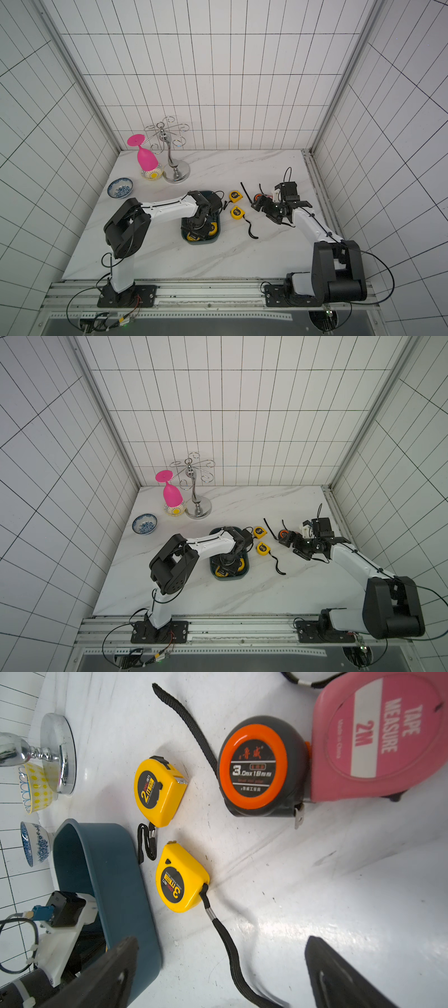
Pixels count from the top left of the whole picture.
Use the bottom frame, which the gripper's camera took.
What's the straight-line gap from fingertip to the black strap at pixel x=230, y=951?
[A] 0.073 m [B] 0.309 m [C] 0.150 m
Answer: [A] 0.073 m
